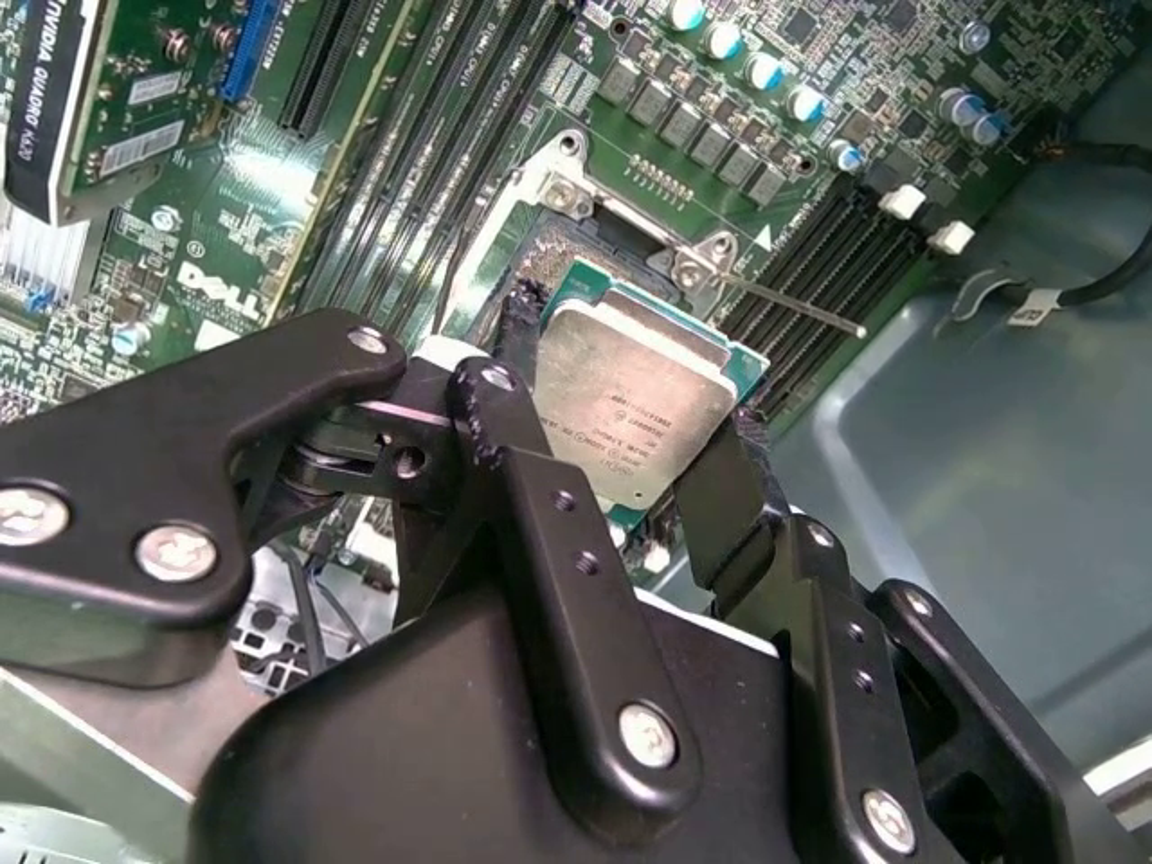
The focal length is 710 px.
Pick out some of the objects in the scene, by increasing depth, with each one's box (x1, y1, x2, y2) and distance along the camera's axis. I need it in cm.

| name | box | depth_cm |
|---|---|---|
| black cable | [1003, 142, 1152, 308] | 18.5 |
| green computer motherboard | [0, 0, 1152, 427] | 20.8 |
| black cable | [268, 540, 328, 677] | 26.1 |

